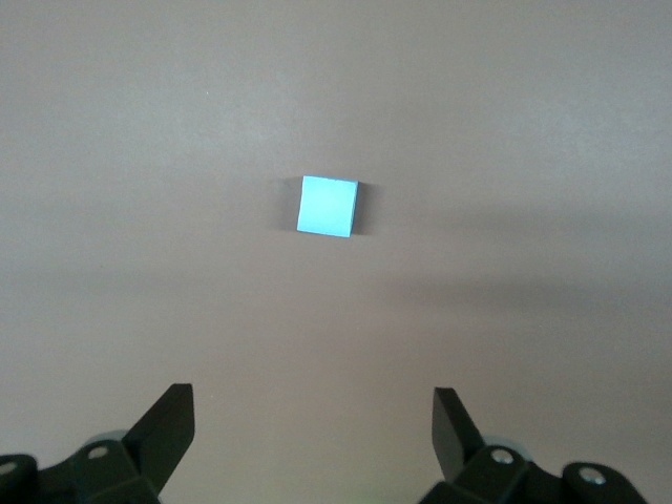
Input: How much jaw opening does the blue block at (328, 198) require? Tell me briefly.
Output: About 5.8 cm.
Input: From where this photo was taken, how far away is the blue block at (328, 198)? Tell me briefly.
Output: Depth: 44.4 cm.
